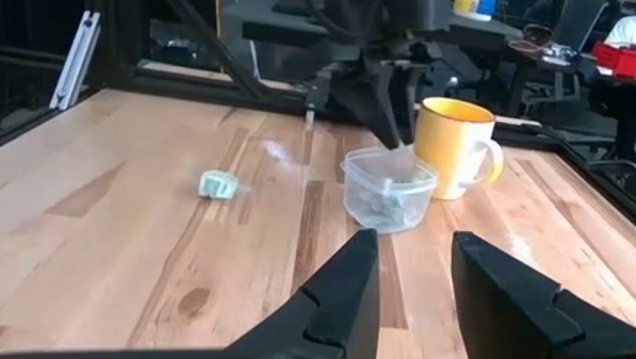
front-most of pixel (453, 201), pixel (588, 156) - Pixel (453, 201).
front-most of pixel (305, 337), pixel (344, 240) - Pixel (305, 337).
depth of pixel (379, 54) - 41 cm.
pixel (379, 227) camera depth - 46 cm.
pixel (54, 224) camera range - 41 cm.
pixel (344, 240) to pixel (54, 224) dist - 24 cm.
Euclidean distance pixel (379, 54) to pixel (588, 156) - 49 cm.
